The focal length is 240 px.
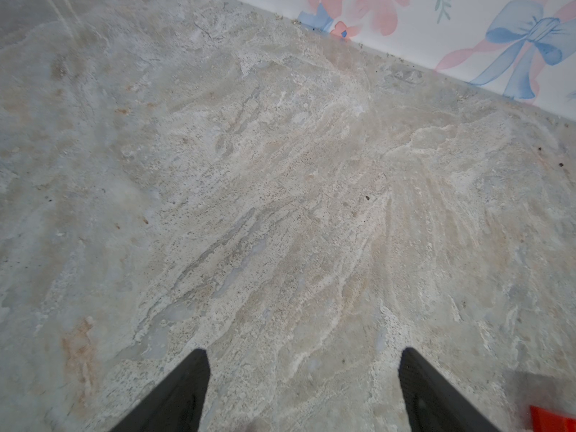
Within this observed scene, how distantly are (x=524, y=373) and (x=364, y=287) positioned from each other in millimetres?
177

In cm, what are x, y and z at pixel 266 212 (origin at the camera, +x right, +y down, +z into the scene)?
(-2.0, -0.2, 23.5)

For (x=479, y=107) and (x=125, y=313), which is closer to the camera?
(x=125, y=313)

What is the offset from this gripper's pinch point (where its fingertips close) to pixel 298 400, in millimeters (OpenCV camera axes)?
(2, 81, 90)

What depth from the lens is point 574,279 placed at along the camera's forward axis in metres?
0.266

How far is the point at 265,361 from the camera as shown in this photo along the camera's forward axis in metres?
0.190

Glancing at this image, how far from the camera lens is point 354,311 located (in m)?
0.214

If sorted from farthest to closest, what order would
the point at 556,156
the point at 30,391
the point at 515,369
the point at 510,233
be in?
the point at 556,156 → the point at 510,233 → the point at 515,369 → the point at 30,391

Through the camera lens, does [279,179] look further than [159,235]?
Yes

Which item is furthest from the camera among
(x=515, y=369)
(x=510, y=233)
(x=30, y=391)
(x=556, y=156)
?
(x=556, y=156)

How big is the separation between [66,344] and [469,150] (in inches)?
17.90

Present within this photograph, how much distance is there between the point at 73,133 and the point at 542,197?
0.549 metres

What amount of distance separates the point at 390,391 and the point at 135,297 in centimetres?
21.8

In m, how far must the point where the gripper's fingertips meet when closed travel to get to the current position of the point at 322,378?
0.122

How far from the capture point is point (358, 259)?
0.233 metres

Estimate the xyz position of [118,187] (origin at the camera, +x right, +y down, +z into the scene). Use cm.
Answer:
(-14.8, -2.3, 22.4)

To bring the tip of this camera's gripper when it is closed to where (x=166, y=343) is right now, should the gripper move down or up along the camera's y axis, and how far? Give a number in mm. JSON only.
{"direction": "down", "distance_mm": 37}

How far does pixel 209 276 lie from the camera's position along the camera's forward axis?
0.680 ft

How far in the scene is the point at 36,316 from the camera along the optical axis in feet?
0.599

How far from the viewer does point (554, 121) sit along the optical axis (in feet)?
1.205

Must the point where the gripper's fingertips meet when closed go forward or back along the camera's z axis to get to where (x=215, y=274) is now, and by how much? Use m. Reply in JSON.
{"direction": "forward", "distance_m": 0.115}

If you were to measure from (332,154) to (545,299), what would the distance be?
28.5 cm

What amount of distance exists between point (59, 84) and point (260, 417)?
13.02 inches

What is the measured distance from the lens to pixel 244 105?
275 millimetres

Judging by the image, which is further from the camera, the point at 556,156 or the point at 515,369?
the point at 556,156

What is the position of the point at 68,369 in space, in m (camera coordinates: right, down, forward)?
(-0.149, 0.098, 0.174)

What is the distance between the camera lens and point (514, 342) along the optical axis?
8.90 inches
